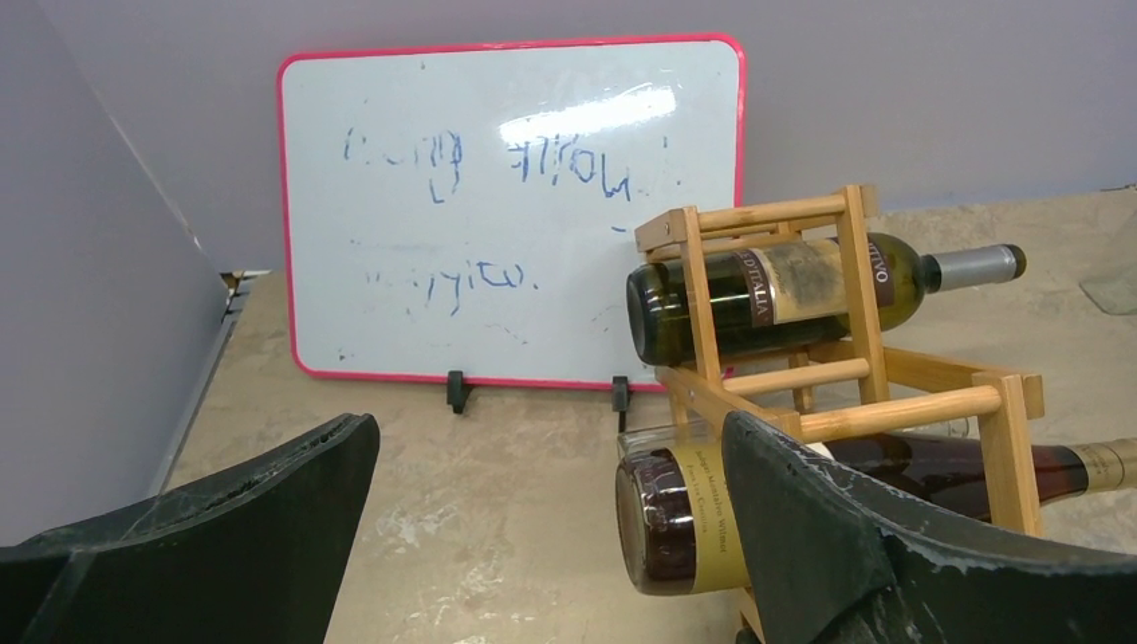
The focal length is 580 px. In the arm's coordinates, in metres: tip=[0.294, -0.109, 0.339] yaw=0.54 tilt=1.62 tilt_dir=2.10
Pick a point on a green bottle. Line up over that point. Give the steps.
Green bottle: pixel (779, 309)
Going straight down, the gripper lands: below the image
Offset right in the image ≈ 0.136 m
Offset up in the image ≈ 0.190 m
Image right, in the arm's axes = (cos(yaw), sin(yaw)) = (cos(0.54), sin(0.54)) = (0.858, 0.514)
Image up, in the arm's axes = (-sin(yaw), cos(yaw)) = (-0.514, 0.858)
Move = offset right * image right + offset up * image up = 0.136 * (0.858, 0.514) + 0.190 * (-0.514, 0.858) = (0.019, 0.233) m
Goal = tip + move = (0.294, -0.109) + (0.019, 0.233) = (0.313, 0.124) m
Length of the move = sqrt(0.019^2 + 0.233^2) = 0.234 m
Lined up to begin with (within 0.02 m)? 0.234 >= 0.02, so no
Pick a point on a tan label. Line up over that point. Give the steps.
Tan label: pixel (720, 564)
Going straight down, the gripper lands: below the image
Offset right in the image ≈ 0.068 m
Offset up in the image ≈ 0.024 m
Image right, in the arm's axes = (cos(yaw), sin(yaw)) = (cos(0.54), sin(0.54)) = (0.858, 0.514)
Image up, in the arm's axes = (-sin(yaw), cos(yaw)) = (-0.514, 0.858)
Move = offset right * image right + offset up * image up = 0.068 * (0.858, 0.514) + 0.024 * (-0.514, 0.858) = (0.046, 0.056) m
Goal = tip + move = (0.294, -0.109) + (0.046, 0.056) = (0.340, -0.053) m
Length of the move = sqrt(0.046^2 + 0.056^2) = 0.072 m
Lined up to begin with (within 0.02 m)? 0.072 >= 0.02, so no
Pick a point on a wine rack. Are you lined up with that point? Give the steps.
Wine rack: pixel (964, 389)
Going straight down, the gripper lands: below the image
Offset right in the image ≈ 0.178 m
Offset up in the image ≈ 0.074 m
Image right, in the arm's axes = (cos(yaw), sin(yaw)) = (cos(0.54), sin(0.54)) = (0.858, 0.514)
Image up, in the arm's axes = (-sin(yaw), cos(yaw)) = (-0.514, 0.858)
Move = offset right * image right + offset up * image up = 0.178 * (0.858, 0.514) + 0.074 * (-0.514, 0.858) = (0.115, 0.155) m
Goal = tip + move = (0.294, -0.109) + (0.115, 0.155) = (0.409, 0.046) m
Length of the move = sqrt(0.115^2 + 0.155^2) = 0.193 m
Lined up (within 0.02 m)? 0.193 >= 0.02, so no
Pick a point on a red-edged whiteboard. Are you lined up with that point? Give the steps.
Red-edged whiteboard: pixel (483, 160)
Going straight down, the gripper lands: below the image
Offset right in the image ≈ -0.079 m
Offset up in the image ≈ 0.375 m
Image right, in the arm's axes = (cos(yaw), sin(yaw)) = (cos(0.54), sin(0.54)) = (0.858, 0.514)
Image up, in the arm's axes = (-sin(yaw), cos(yaw)) = (-0.514, 0.858)
Move = offset right * image right + offset up * image up = -0.079 * (0.858, 0.514) + 0.375 * (-0.514, 0.858) = (-0.261, 0.281) m
Goal = tip + move = (0.294, -0.109) + (-0.261, 0.281) = (0.033, 0.172) m
Length of the move = sqrt((-0.261)^2 + 0.281^2) = 0.384 m
Lined up (within 0.02 m)? 0.384 >= 0.02, so no
